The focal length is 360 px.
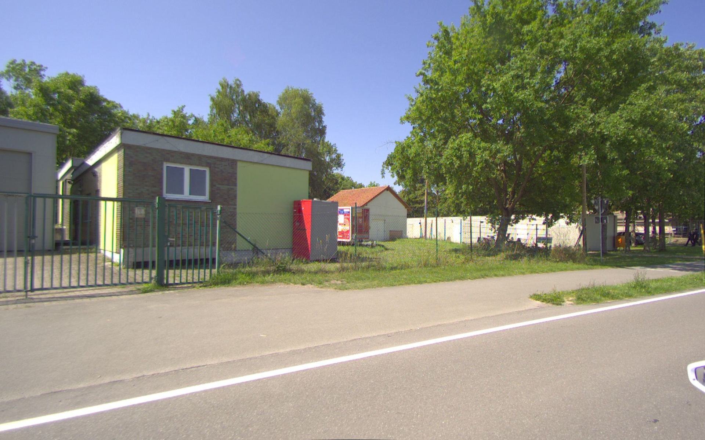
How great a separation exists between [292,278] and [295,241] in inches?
204

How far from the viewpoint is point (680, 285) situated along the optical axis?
9191 mm

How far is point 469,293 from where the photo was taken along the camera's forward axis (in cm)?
767

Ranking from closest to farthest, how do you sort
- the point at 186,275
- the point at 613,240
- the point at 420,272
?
the point at 186,275
the point at 420,272
the point at 613,240

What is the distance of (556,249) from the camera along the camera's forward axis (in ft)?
52.0

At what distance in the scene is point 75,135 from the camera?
1467 inches

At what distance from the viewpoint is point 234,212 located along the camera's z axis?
12.8 metres

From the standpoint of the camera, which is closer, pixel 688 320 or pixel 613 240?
pixel 688 320

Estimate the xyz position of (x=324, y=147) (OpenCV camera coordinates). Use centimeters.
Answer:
(-558, -1311, 6569)

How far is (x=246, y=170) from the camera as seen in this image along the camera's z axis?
13.1 m

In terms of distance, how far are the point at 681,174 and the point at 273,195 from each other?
2820cm

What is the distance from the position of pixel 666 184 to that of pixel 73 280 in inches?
1211

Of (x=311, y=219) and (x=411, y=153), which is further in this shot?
(x=411, y=153)

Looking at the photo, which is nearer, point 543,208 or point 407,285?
point 407,285

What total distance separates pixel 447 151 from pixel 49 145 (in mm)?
15305

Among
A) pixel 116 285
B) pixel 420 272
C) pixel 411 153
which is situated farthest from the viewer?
pixel 411 153

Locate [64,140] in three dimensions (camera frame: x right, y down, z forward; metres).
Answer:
(-25.00, -6.76, 31.03)

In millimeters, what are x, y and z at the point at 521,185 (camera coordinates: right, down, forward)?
(8564, -1852, 18618)

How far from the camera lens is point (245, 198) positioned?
43.1 feet

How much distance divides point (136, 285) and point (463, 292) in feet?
23.4

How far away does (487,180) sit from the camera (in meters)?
20.1

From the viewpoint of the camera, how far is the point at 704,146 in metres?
23.3

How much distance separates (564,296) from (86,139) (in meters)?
45.1
